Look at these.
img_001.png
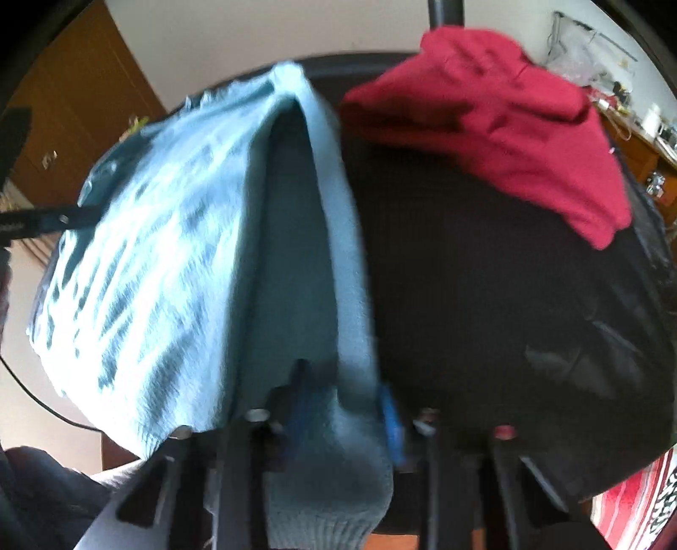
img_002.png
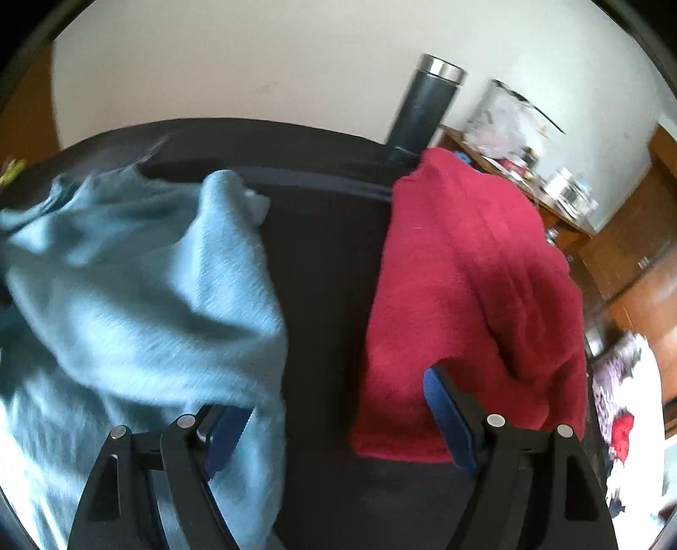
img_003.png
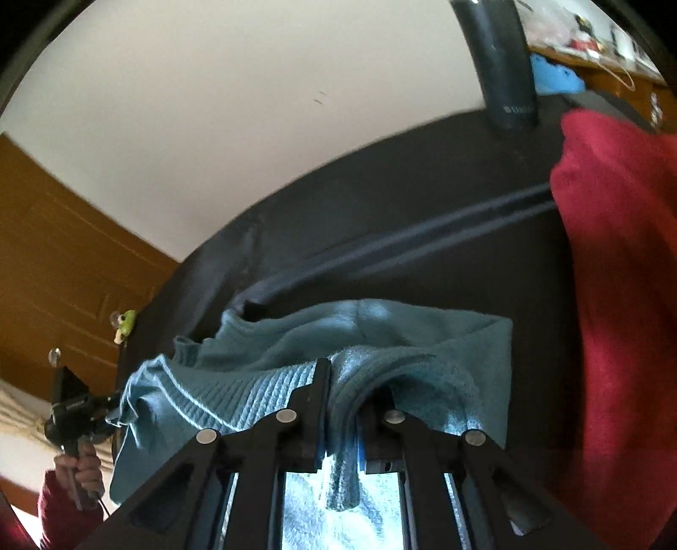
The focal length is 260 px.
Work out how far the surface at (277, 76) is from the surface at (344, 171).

around 94.0 cm

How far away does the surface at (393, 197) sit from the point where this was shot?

around 22.7 cm

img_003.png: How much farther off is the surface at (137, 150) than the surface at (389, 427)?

around 73.4 cm

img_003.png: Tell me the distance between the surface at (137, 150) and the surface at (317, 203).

around 121.5 cm

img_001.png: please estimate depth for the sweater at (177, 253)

around 16.4 cm

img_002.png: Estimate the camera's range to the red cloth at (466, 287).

around 13.2 cm

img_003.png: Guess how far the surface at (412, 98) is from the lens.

around 94.0 cm

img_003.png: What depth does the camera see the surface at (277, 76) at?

around 77.0 cm

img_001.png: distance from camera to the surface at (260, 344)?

around 13.2 cm

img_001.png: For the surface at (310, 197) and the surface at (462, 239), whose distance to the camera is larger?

the surface at (310, 197)

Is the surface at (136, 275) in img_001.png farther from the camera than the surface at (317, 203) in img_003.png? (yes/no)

no

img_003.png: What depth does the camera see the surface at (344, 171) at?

around 27.8 cm

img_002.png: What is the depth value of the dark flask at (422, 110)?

around 29.4 cm

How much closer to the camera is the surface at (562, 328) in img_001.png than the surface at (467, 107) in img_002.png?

99.7 cm

